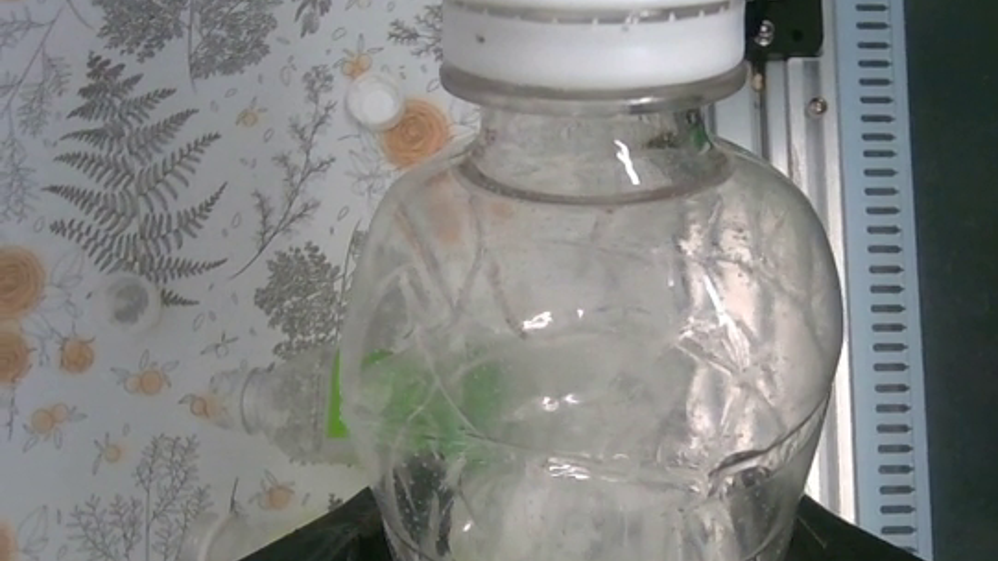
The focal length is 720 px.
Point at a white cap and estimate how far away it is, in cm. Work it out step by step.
Position in the image: (375, 102)
Edge pixels: (354, 79), (395, 121)
Apparent span = sqrt((395 - 354)^2 + (121 - 79)^2) = 59 px
Actual span: about 3.4 cm
Distance = focal length * actual span / apparent span = 720 * 3.4 / 59 = 41.5 cm
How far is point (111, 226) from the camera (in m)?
0.398
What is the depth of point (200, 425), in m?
0.389
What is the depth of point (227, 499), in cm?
38.5
